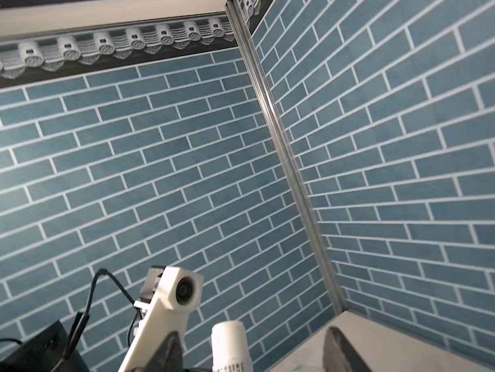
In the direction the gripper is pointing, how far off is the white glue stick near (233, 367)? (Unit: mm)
Still 42 mm.
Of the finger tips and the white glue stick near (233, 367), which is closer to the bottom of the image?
The white glue stick near (233, 367) is nearer the bottom of the image than the finger tips.
